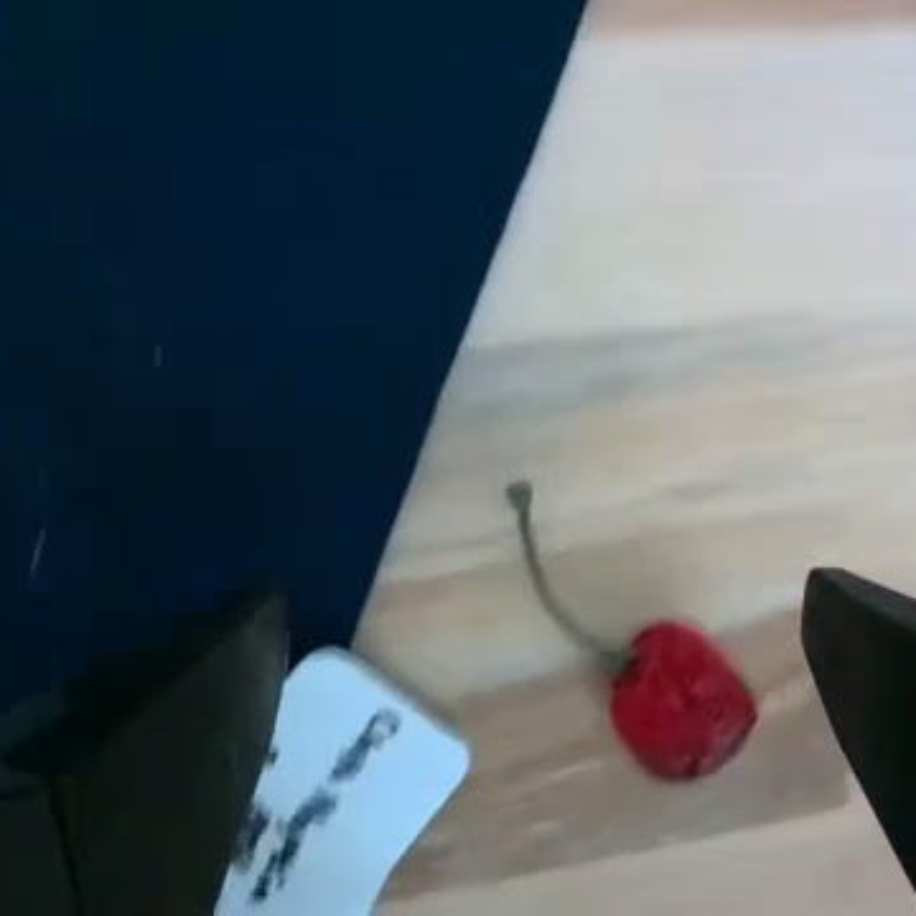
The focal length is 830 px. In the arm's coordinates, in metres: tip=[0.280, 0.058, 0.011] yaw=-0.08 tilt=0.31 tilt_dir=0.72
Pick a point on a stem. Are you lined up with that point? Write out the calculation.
Stem: at (543, 589)
Going straight down, the gripper lands at: (501, 570)
Offset right in the picture ~ 0.007 m
Offset up in the picture ~ -0.003 m
Picture right, in the arm's axes = (cos(yaw), sin(yaw)) = (cos(-0.08), sin(-0.08)) = (0.997, -0.080)
Picture up, in the arm's axes = (-sin(yaw), cos(yaw)) = (0.080, 0.997)
Move = offset right * picture right + offset up * picture up = 0.007 * (0.997, -0.080) + (-0.003) * (0.080, 0.997) = (0.007, -0.004) m
Goal = tip + move = (0.280, 0.058) + (0.007, -0.004) = (0.287, 0.054) m
Length of the move = sqrt(0.007**2 + (-0.004)**2) = 0.008 m
Lined up (within 0.02 m)? 0.008 < 0.02, so yes
